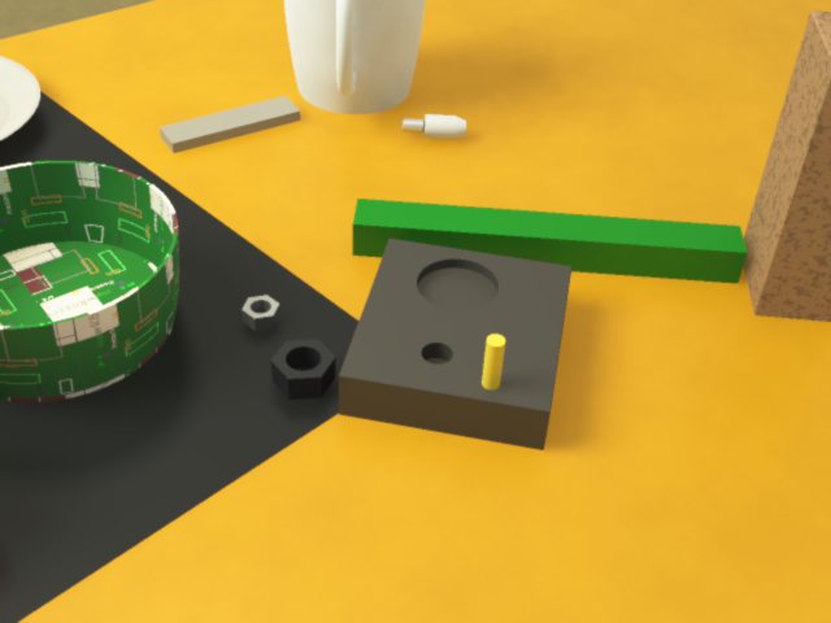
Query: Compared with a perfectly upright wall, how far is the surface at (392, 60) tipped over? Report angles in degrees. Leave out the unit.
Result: 6
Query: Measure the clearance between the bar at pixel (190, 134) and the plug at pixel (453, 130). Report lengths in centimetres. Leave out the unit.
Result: 6.5
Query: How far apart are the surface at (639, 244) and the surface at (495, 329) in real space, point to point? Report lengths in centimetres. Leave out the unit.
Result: 10.9
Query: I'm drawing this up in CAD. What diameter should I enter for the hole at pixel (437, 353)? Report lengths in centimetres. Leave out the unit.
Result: 1.4
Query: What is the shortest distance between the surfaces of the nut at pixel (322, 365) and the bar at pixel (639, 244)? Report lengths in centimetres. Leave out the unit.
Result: 8.4
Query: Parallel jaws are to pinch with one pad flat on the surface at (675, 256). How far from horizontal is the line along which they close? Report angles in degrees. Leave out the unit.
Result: 0
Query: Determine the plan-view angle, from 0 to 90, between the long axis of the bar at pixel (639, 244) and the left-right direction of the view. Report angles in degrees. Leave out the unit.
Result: 4
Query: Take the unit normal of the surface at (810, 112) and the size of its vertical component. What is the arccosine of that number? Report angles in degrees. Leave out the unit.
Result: 90
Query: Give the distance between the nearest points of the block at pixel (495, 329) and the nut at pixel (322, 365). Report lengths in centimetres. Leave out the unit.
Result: 0.7
